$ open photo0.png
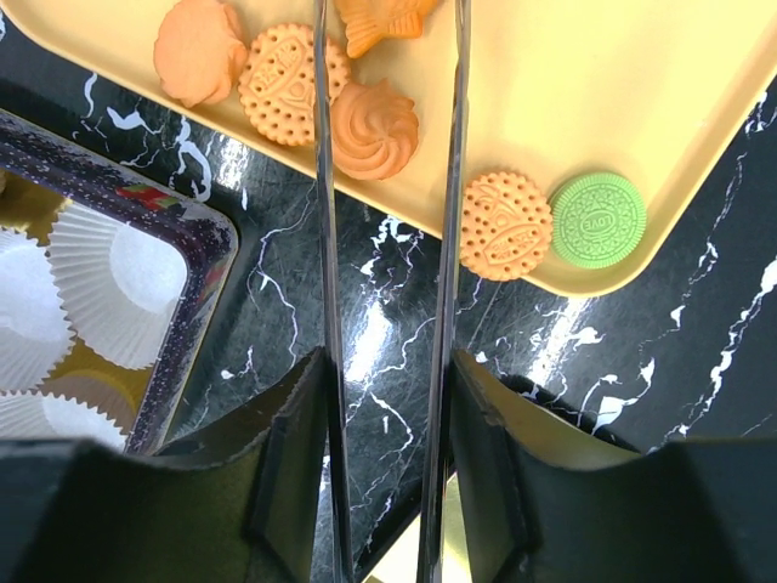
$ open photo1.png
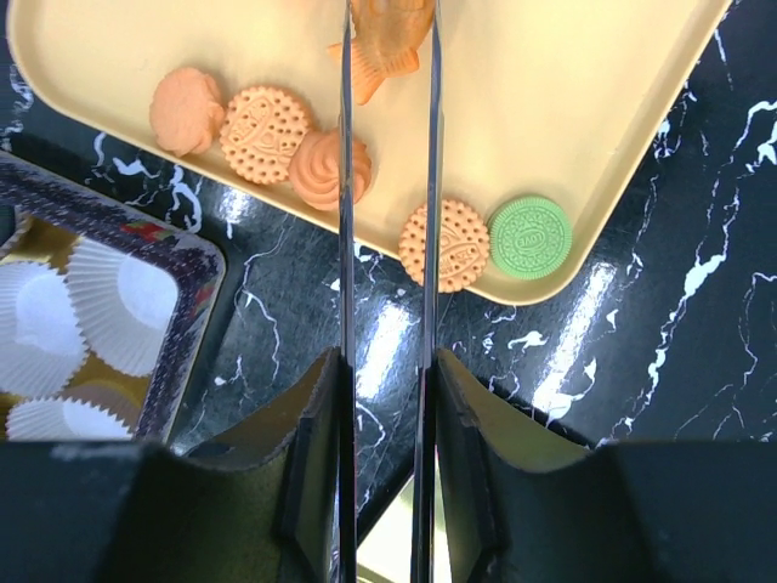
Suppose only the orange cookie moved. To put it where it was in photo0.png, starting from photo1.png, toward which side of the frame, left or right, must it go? right
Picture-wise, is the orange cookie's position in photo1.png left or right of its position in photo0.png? left
